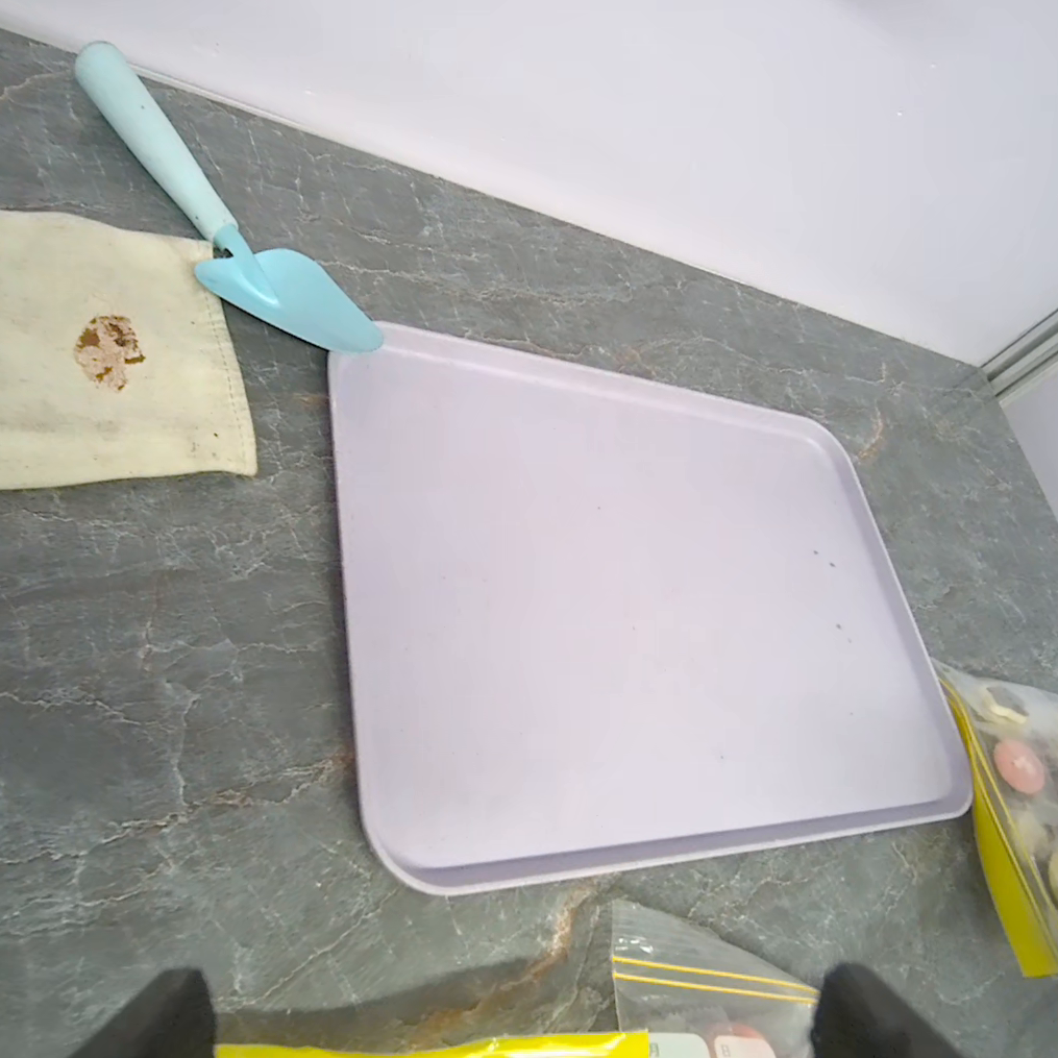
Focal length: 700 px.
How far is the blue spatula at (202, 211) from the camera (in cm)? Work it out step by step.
Actual size ~ 18.0 cm
Endpoints: (77, 78), (332, 350)
Size in pixels = sqrt((332 - 77)**2 + (350 - 78)**2) = 373 px
Distance = focal length * actual size / size in pixels = 700 * 18.0 / 373 = 33.8 cm
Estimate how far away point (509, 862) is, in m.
0.295
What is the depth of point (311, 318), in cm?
35.1
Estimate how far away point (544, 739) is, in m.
0.323
